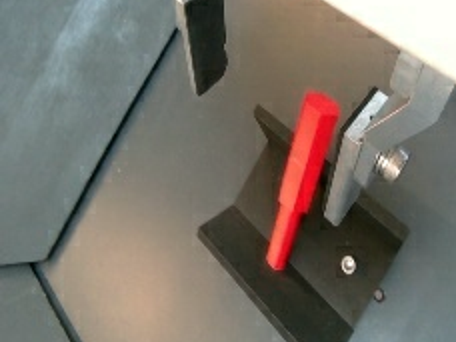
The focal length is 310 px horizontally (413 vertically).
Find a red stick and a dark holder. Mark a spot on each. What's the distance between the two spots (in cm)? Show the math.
Red stick: pixel (319, 117), depth ≈ 17.0 cm
Dark holder: pixel (313, 305), depth ≈ 22.2 cm
Offset in the image plane ≈ 9.1 cm
Depth offset = 22.2 - 17.0 = 5.2 cm
Straight-line distance = √(offset in the image plane² + depth offset²) = √(9.1² + 5.2²) = 10.5 cm
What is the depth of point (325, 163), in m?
0.211
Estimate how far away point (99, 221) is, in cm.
32.0
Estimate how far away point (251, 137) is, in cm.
27.9
